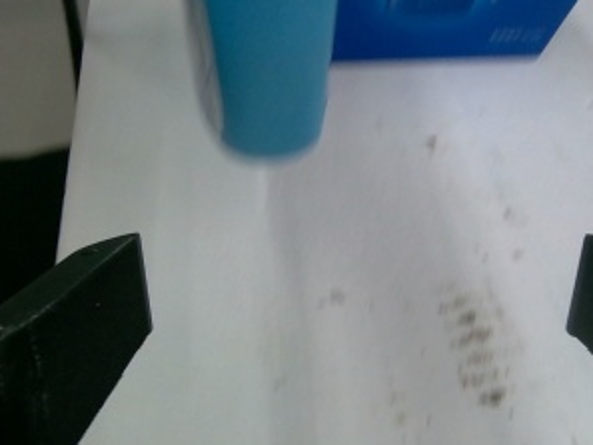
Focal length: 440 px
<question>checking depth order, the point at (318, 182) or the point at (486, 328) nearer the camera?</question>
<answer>point at (486, 328)</answer>
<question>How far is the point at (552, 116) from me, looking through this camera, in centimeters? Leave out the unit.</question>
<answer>34.3</answer>
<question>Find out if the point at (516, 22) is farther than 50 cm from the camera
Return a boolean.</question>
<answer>false</answer>
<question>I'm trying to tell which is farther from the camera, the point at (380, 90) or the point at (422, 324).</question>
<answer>point at (380, 90)</answer>
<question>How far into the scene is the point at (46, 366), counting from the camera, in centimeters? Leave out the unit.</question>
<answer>6.5</answer>
